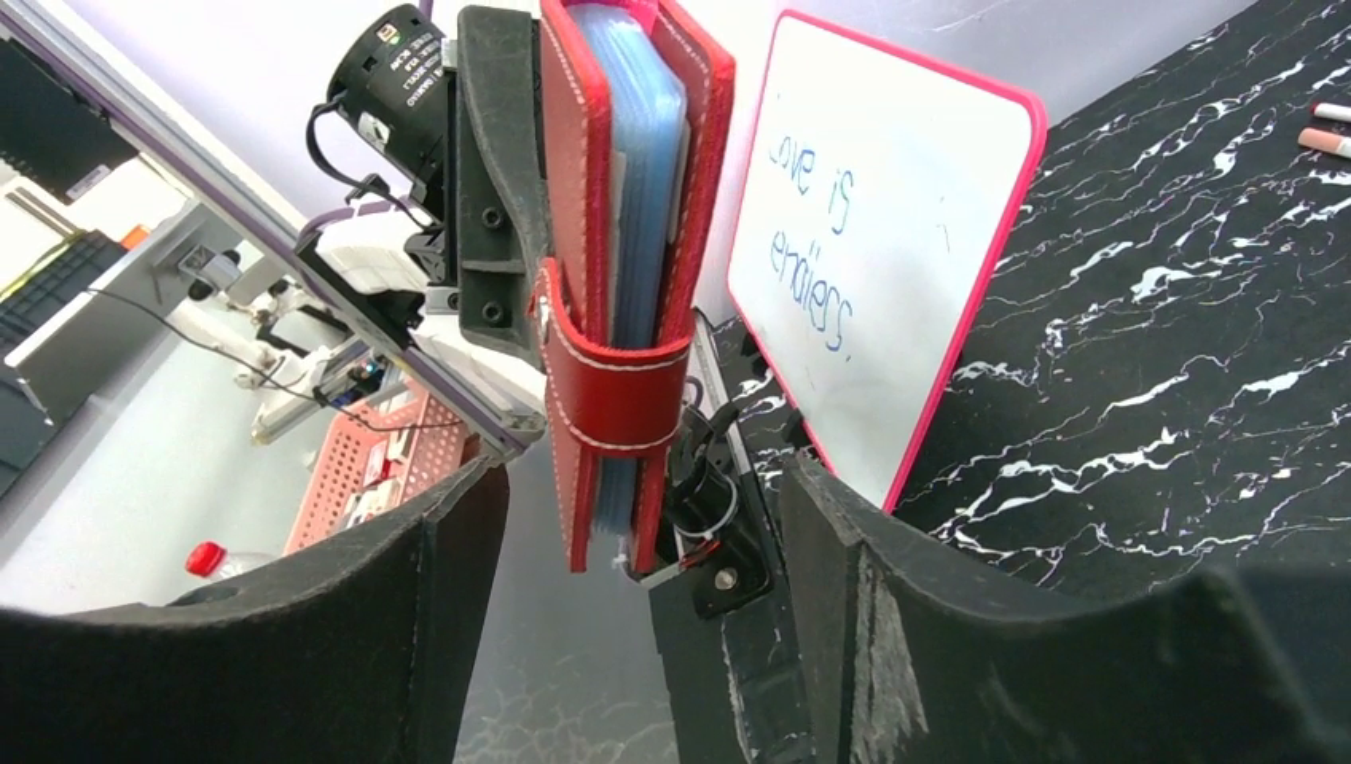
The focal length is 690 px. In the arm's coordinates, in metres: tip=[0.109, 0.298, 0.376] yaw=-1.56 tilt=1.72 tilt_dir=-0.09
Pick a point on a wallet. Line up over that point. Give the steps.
Wallet: at (617, 389)
Where the gripper would land: (640, 470)
Error right in the image: about 0.018 m, ignoring height (the point only appears left of the landing spot because of the viewpoint)
Error up in the image: about -0.018 m, ignoring height (the point only appears above the landing spot because of the viewpoint)
Image right, in the arm's axes = (cos(yaw), sin(yaw)) = (cos(-1.56), sin(-1.56)) = (0.011, -1.000)
Image up, in the arm's axes = (-sin(yaw), cos(yaw)) = (1.000, 0.011)
Move = error right * image right + error up * image up = 0.018 * (0.011, -1.000) + (-0.018) * (1.000, 0.011) = (-0.018, -0.018) m
Target = tip + move = (0.109, 0.298) + (-0.018, -0.018) = (0.091, 0.280) m
Distance to move = sqrt((-0.018)^2 + (-0.018)^2) = 0.025 m
Lined up already (within 0.02 m)? 0.025 >= 0.02, so no
